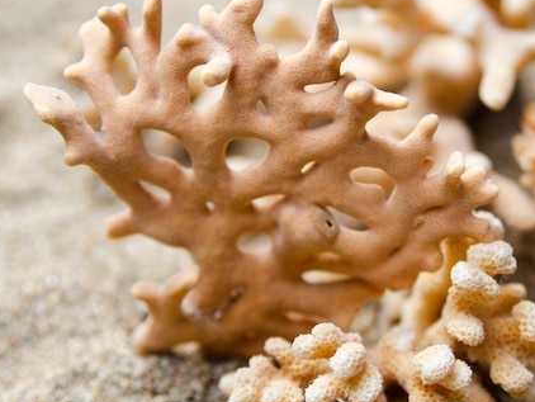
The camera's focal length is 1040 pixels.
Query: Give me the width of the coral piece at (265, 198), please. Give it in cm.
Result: ~7.0 centimetres
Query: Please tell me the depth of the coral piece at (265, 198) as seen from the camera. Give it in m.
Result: ~0.183 metres
